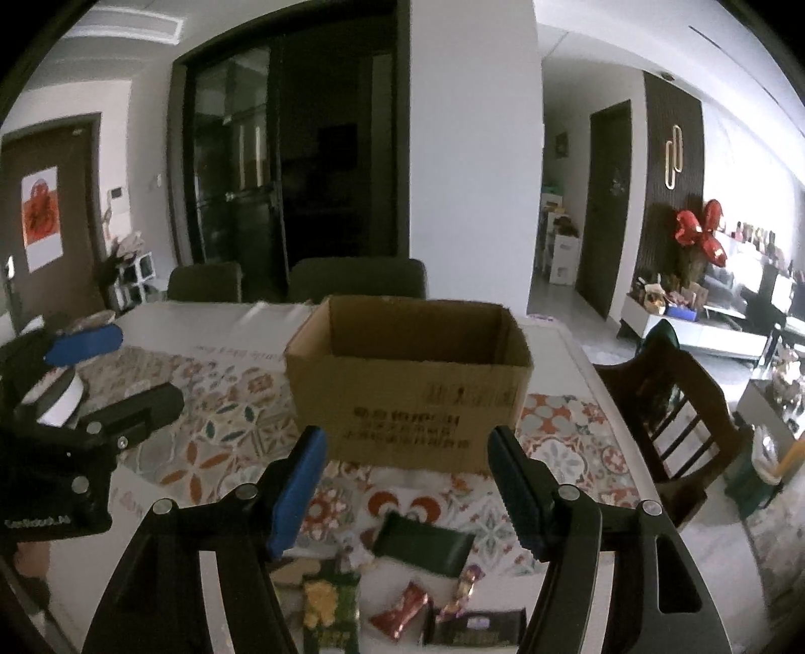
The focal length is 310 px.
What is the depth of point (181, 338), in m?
0.620
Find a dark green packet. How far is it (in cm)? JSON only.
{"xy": [328, 604], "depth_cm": 17.8}
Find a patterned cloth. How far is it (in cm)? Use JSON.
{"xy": [236, 425], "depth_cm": 39.0}
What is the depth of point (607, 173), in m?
2.263
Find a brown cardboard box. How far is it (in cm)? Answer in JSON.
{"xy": [403, 382], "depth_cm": 27.0}
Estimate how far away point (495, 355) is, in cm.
40.4
